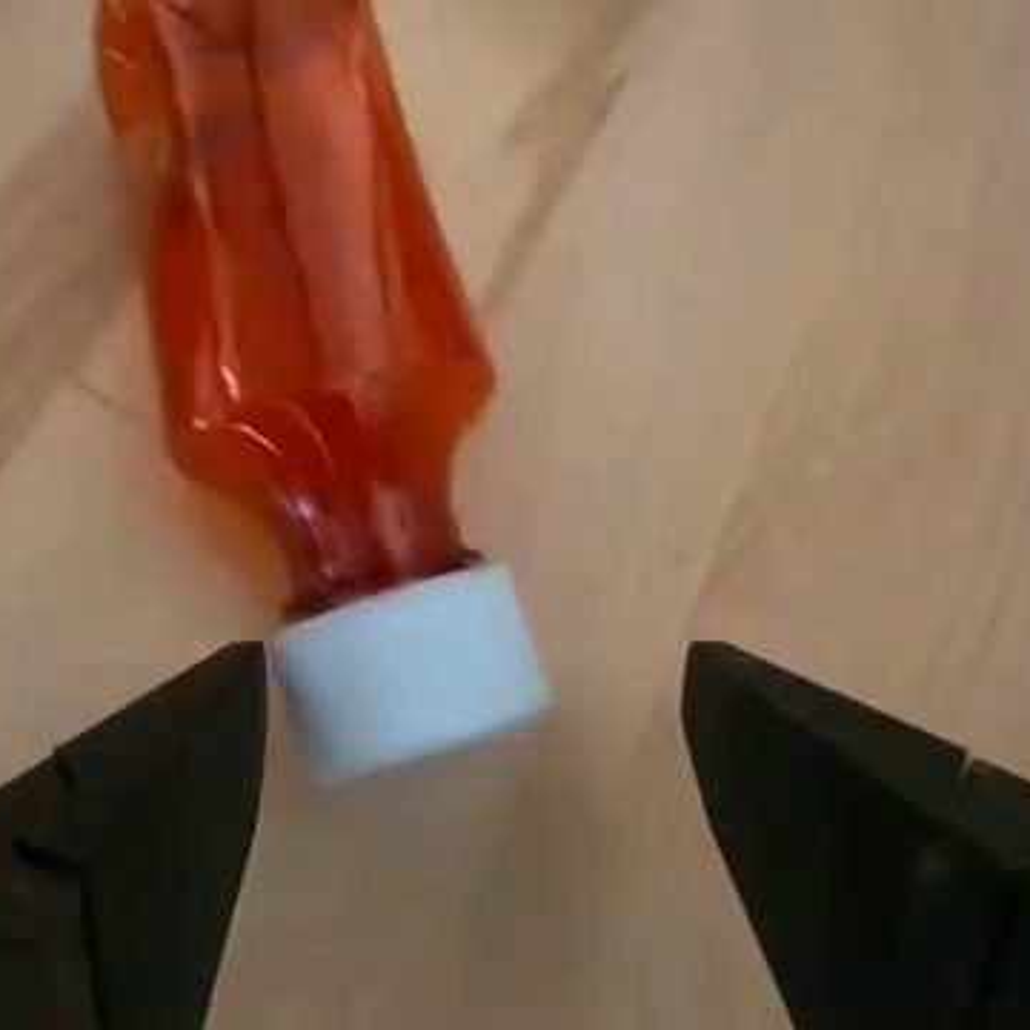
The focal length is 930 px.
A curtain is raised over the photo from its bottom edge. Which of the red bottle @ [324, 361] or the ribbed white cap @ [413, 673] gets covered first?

the ribbed white cap

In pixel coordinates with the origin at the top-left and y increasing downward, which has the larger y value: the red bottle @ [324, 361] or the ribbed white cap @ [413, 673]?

the ribbed white cap

